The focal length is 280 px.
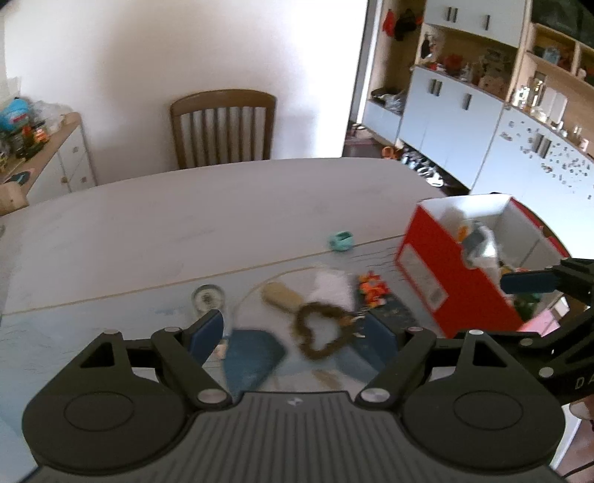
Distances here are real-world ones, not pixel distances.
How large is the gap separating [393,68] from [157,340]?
341.9cm

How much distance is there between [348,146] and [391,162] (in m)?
2.202

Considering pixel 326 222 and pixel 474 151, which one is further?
pixel 474 151

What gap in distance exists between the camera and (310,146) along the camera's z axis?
1.387 meters

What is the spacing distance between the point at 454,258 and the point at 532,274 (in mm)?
132

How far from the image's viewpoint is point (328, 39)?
1.001 metres

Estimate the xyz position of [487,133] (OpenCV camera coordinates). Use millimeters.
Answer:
(1453, -862, 1587)

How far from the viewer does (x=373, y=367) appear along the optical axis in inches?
11.07

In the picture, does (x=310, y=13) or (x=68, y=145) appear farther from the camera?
(x=310, y=13)

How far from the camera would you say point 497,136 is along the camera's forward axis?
1.509 meters

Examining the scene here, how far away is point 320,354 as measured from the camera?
289 millimetres

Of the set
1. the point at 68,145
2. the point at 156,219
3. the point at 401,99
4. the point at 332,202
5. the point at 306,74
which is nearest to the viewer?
the point at 156,219

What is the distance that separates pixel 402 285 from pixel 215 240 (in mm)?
280

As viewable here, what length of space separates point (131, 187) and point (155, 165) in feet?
2.424

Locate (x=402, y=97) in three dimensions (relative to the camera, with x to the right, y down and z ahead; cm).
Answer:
(108.2, -149.7, 232.9)

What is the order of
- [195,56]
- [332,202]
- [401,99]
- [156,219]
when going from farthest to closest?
[401,99]
[195,56]
[332,202]
[156,219]

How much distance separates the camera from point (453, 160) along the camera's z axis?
1980mm

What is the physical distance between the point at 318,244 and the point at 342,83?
113.5 centimetres

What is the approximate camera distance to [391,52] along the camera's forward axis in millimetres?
2397

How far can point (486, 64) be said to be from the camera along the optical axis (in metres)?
1.559

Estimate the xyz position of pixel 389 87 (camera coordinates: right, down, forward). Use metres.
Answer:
(1.100, -1.846, 2.678)

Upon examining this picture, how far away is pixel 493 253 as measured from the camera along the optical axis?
0.309 m

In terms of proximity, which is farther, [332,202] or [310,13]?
[310,13]
